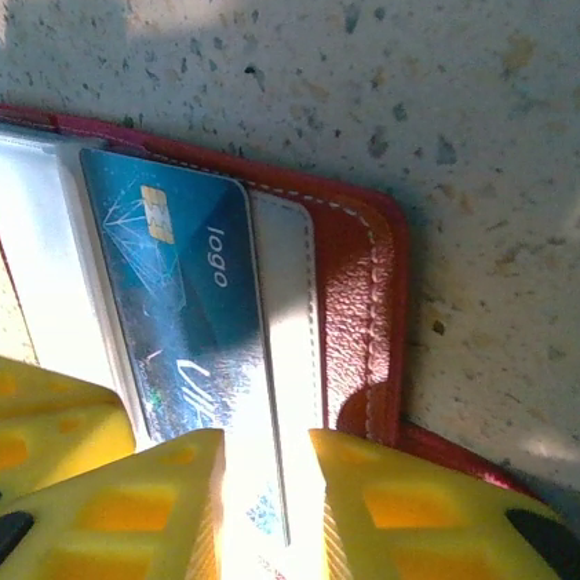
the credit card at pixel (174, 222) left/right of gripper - Left
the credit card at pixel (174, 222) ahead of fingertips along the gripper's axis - 0.025 m
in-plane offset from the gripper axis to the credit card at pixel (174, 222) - Left 0.017 m, up 0.033 m
